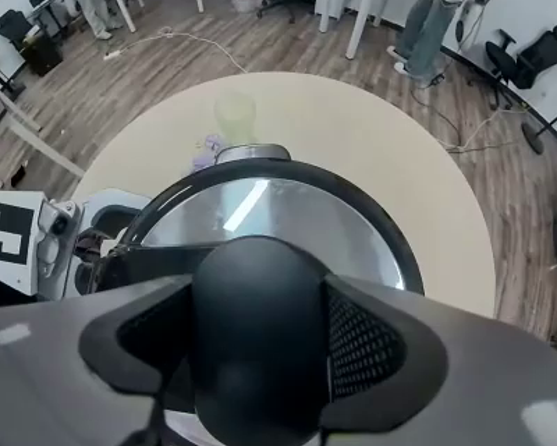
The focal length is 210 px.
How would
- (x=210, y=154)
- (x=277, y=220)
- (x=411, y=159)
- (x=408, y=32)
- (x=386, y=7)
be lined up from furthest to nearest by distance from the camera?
(x=386, y=7) → (x=408, y=32) → (x=411, y=159) → (x=210, y=154) → (x=277, y=220)

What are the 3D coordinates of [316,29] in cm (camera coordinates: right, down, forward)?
(47.0, -204.3, 167.6)

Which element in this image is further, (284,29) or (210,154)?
(284,29)

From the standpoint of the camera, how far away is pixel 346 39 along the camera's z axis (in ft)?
5.416

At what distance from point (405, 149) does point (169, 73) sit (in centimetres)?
202.7

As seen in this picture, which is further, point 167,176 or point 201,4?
point 201,4

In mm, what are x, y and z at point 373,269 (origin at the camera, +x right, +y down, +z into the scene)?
(59, 30, 128)

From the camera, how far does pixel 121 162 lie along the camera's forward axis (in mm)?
400

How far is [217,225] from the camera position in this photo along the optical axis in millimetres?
122

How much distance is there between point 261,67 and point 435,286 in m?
1.889

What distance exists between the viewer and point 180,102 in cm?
45.5

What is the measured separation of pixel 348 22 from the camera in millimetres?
1742

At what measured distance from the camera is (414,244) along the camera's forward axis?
0.407m

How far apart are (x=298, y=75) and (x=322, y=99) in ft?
0.358

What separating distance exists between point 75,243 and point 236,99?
1.152 ft

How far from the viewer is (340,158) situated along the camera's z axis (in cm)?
44.5

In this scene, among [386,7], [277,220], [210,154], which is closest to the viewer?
[277,220]

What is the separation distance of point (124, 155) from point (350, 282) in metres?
0.531

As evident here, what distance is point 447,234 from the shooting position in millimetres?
414

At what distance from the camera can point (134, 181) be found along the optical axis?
0.393m

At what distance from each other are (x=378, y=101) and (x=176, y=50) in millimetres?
2190

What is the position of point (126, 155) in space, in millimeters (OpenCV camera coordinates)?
(-360, -146, 404)

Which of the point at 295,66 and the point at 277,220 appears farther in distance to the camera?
the point at 295,66
